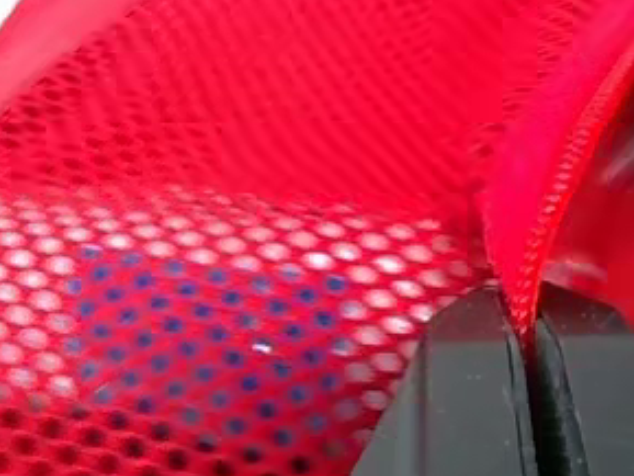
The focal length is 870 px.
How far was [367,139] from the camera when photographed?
0.124m

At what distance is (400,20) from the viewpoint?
0.462 ft

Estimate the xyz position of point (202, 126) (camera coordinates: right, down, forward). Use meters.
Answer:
(-0.016, -0.016, 0.129)

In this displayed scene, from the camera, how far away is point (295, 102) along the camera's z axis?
131 mm

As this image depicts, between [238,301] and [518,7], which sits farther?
[518,7]

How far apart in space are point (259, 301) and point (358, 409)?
0.71 inches

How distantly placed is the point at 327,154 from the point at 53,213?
37 mm

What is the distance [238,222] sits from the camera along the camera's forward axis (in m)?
0.112

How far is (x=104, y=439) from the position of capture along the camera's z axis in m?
0.097

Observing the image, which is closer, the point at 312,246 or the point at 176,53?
the point at 312,246

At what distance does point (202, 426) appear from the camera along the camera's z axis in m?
0.095

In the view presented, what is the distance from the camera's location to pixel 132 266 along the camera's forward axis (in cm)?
10.9

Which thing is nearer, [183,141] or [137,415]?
[137,415]

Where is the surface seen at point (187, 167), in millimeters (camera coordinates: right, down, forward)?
(-18, -10, 123)

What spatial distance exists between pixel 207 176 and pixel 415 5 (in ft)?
0.159

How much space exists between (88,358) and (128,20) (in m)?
0.067

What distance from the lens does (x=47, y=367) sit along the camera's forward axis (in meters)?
0.103

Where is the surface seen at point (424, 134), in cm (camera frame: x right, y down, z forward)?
(1.6, -1.5, 12.3)

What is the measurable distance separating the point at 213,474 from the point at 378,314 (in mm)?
25

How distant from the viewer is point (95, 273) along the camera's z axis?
0.109 meters

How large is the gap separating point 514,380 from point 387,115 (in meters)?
0.066
